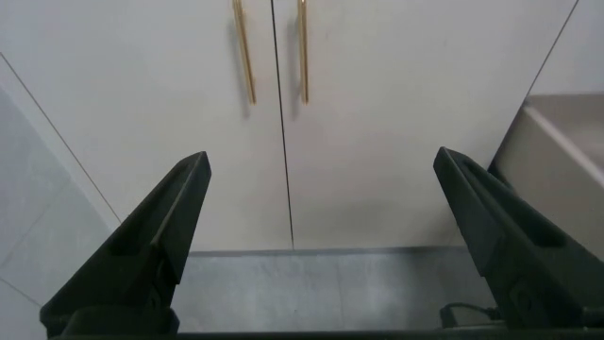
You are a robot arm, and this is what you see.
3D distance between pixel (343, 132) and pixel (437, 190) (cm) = 24.7
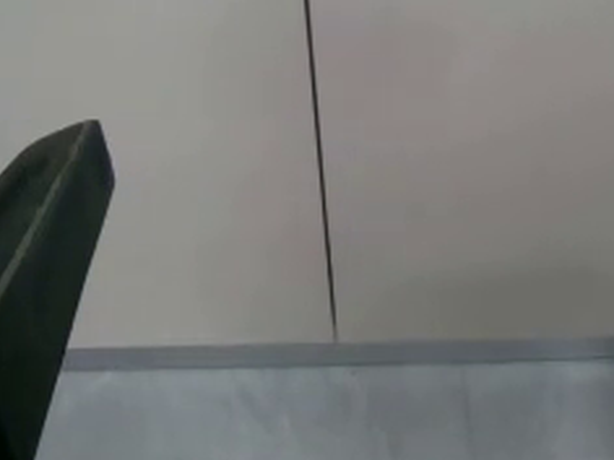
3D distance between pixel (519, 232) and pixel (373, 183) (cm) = 11.3
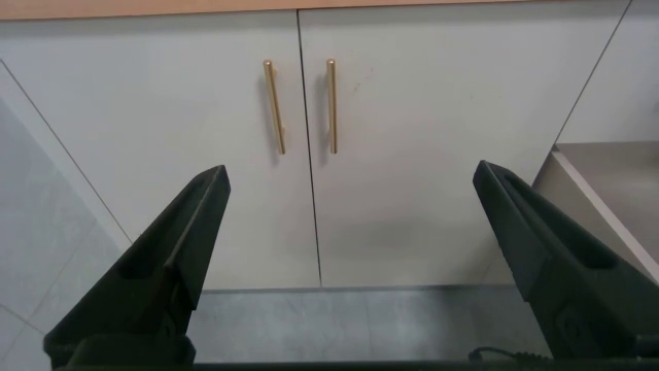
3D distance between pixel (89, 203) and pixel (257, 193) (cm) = 31.7
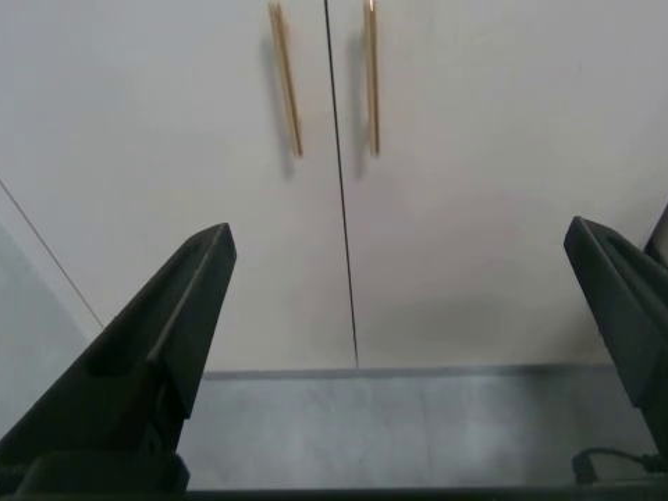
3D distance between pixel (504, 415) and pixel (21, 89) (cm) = 79.4
